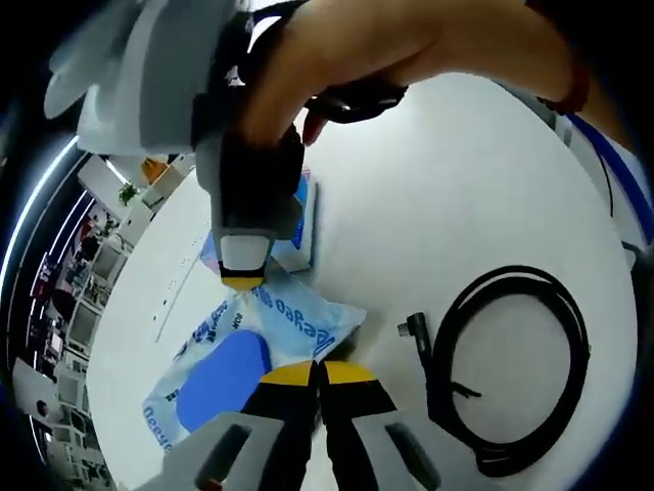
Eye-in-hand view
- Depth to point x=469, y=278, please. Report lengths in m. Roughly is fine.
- Around 0.13 meters.
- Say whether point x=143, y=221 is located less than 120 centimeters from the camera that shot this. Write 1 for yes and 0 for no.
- 0
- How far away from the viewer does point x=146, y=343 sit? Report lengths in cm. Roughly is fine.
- 24 centimeters from the camera.
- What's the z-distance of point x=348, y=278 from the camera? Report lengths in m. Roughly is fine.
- I'd estimate 0.17 meters.
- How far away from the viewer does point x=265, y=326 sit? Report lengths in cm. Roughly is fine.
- Roughly 16 centimeters.
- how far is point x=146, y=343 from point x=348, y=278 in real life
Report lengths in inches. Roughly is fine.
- Just about 13 inches.
